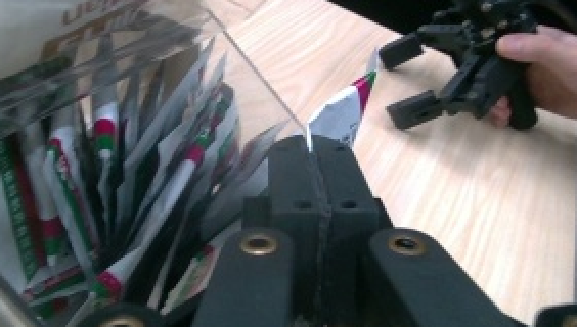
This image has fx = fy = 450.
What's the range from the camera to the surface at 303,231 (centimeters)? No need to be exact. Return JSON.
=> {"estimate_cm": 8}
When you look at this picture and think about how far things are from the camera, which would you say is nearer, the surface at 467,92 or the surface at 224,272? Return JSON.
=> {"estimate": "surface at 224,272"}
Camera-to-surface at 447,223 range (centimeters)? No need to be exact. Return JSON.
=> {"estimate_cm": 31}
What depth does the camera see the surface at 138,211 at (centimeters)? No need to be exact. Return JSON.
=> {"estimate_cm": 15}
